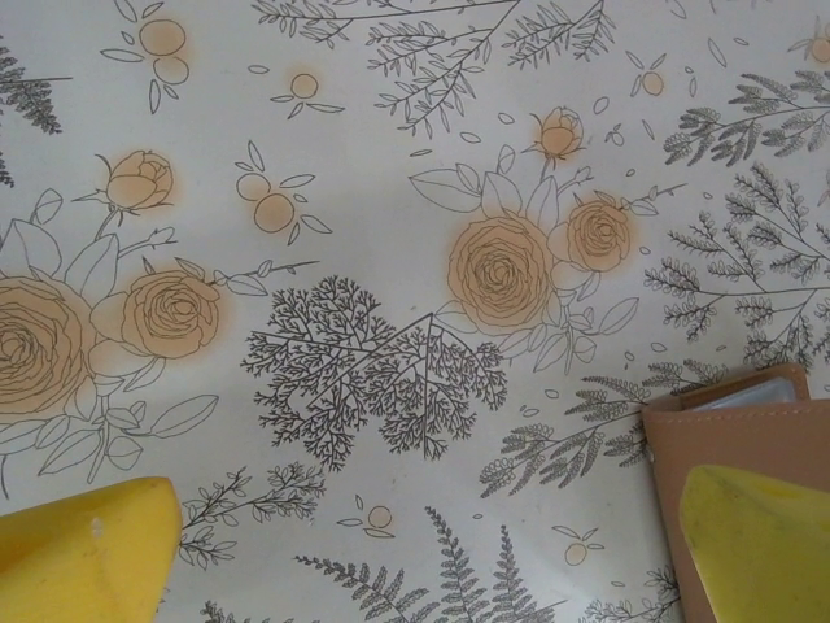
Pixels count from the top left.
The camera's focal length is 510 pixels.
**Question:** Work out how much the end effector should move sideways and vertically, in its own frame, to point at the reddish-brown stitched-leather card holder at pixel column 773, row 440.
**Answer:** right by 4.3 inches, down by 1.3 inches

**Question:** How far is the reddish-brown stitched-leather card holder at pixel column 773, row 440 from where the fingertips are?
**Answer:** roughly 5.1 inches

